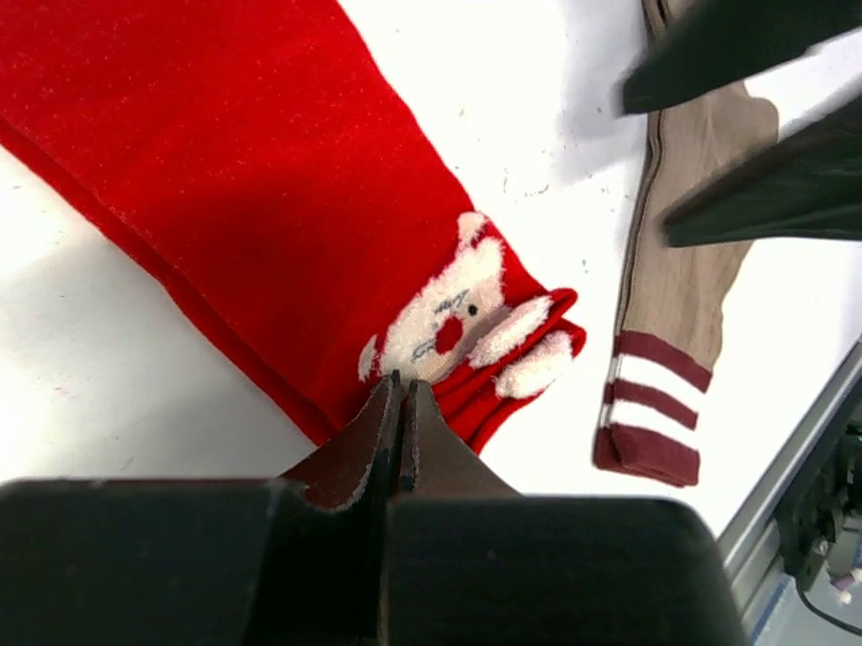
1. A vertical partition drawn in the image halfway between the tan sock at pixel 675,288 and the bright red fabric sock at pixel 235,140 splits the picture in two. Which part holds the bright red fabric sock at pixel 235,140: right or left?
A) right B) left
B) left
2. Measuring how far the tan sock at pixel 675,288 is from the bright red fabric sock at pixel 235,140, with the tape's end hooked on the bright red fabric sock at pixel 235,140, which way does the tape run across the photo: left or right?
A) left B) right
B) right
